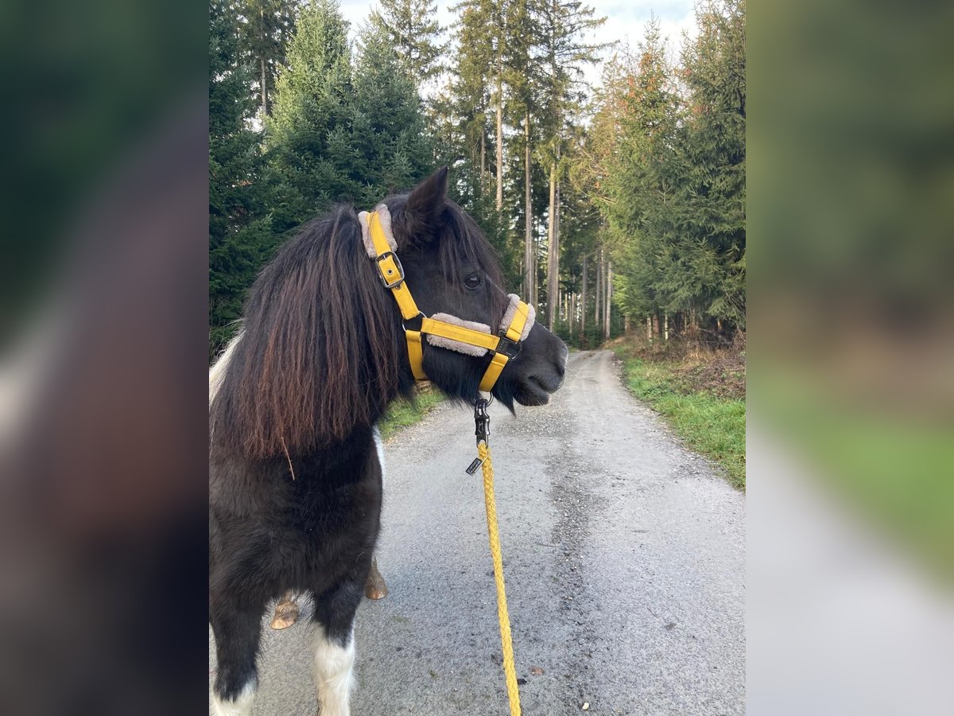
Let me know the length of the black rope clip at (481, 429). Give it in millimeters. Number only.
120

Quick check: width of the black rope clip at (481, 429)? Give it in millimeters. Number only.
25

